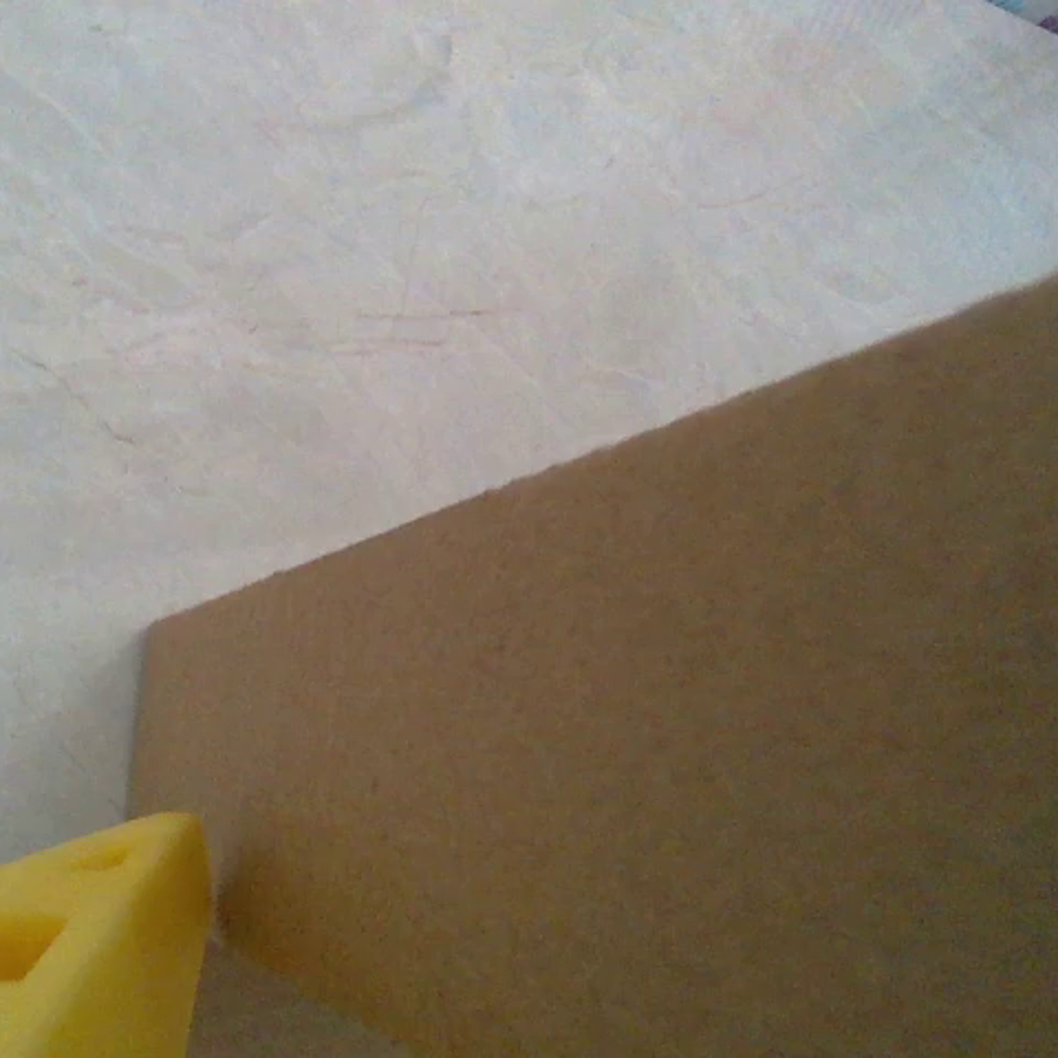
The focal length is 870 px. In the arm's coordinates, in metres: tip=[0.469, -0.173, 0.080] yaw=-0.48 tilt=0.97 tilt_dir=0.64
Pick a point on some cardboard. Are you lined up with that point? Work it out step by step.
Cardboard: pixel (706, 739)
Going straight down, the gripper lands at: (218, 867)
Gap right in the image ≈ -0.009 m, after correcting for the viewing angle (in raw pixels, the point is right of the landing spot)
Gap up in the image ≈ 0.006 m
Image right, in the arm's axes = (cos(yaw), sin(yaw)) = (cos(-0.48), sin(-0.48)) = (0.887, -0.462)
Image up, in the arm's axes = (-sin(yaw), cos(yaw)) = (0.462, 0.887)
Move = gap right × image right + gap up × image up = -0.009 × (0.887, -0.462) + 0.006 × (0.462, 0.887) = (-0.005, 0.009) m
Target = tip + move = (0.469, -0.173) + (-0.005, 0.009) = (0.464, -0.164) m
Distance to move = √((-0.005)² + 0.009²) = 0.010 m
Lined up (within 0.02 m)? 0.010 < 0.02, so yes
